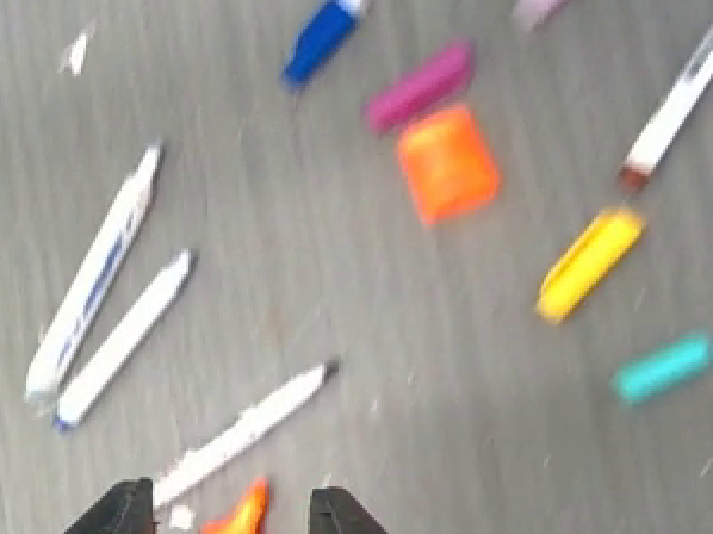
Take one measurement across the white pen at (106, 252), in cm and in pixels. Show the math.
True span ≈ 11.4 cm
Opposite edges: (31, 403), (161, 143)
Span in pixels = √((161 − 31)² + (403 − 143)²) = 291 px
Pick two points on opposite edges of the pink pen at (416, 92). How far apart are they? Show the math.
True span ≈ 4.2 cm
Opposite edges: (369, 124), (470, 57)
Span in pixels = √((470 − 369)² + (124 − 57)²) = 121 px
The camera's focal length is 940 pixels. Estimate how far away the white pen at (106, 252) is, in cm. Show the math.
Depth = focal length × true span ÷ span in pixels = 940 × 11.4 ÷ 291 = 36.8 cm
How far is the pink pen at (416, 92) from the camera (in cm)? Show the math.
Depth = focal length × true span ÷ span in pixels = 940 × 4.2 ÷ 121 = 32.6 cm
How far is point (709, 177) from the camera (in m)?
0.320
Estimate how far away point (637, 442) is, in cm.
32.3
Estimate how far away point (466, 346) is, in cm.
33.8
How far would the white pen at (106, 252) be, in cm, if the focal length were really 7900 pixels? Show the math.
Depth = focal length × true span ÷ span in pixels = 7900 × 11.4 ÷ 291 = 309.5 cm
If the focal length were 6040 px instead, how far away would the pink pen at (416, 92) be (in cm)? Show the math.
Depth = focal length × true span ÷ span in pixels = 6040 × 4.2 ÷ 121 = 209.7 cm
